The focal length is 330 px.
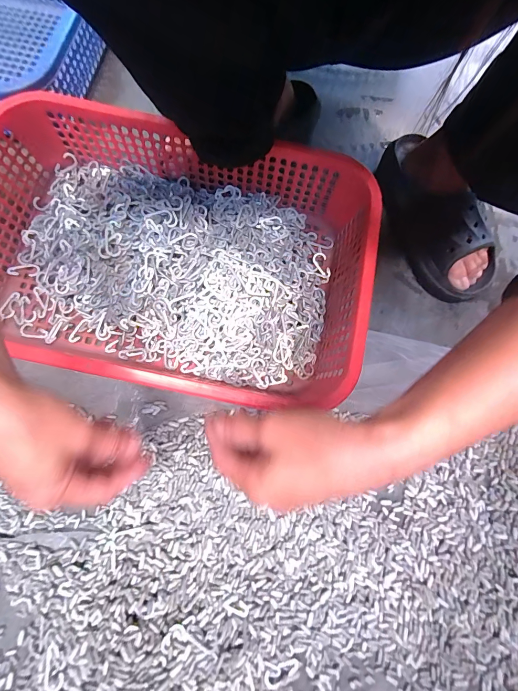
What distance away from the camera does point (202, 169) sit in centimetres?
41.8

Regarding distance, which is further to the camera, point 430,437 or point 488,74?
point 488,74

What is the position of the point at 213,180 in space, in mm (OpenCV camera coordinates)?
(-63, -229, 434)

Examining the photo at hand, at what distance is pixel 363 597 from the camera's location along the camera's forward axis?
37.0 cm

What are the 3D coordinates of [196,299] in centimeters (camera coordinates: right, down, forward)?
(-7.7, -5.9, 39.2)

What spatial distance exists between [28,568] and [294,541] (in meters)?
0.286

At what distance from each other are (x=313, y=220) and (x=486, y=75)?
0.226 m

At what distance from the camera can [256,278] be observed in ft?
1.312

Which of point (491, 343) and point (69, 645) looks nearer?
point (491, 343)

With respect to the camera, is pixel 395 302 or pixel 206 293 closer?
pixel 206 293

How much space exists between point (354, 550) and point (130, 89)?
2.259ft

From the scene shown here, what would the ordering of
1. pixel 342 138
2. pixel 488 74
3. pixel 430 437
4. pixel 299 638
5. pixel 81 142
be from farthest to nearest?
pixel 342 138 → pixel 81 142 → pixel 299 638 → pixel 488 74 → pixel 430 437

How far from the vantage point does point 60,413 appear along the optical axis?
0.678 ft

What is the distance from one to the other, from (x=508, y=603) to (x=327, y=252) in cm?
44.9

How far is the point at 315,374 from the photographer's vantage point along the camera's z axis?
0.418 meters

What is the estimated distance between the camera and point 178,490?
36.1 cm

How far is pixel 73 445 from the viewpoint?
0.693 feet

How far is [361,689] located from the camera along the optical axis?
0.364 m

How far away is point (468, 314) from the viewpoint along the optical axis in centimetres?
45.7

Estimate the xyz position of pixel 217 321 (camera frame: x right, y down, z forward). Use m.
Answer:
(-0.051, -0.032, 0.393)

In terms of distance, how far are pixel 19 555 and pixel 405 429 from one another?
42.0cm

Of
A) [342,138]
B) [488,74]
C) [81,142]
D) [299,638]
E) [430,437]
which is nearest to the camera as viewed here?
[430,437]

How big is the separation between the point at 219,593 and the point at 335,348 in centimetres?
29.3
